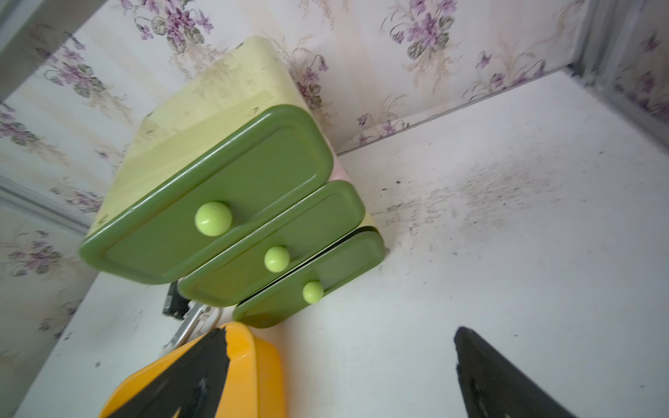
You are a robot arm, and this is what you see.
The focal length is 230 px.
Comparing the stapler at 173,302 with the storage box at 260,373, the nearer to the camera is the storage box.
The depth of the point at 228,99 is 20 centimeters.
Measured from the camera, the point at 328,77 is 40 centimeters away.
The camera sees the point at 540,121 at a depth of 32 centimeters.
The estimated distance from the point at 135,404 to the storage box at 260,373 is 21 centimeters.
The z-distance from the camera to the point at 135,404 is 6 centimeters.
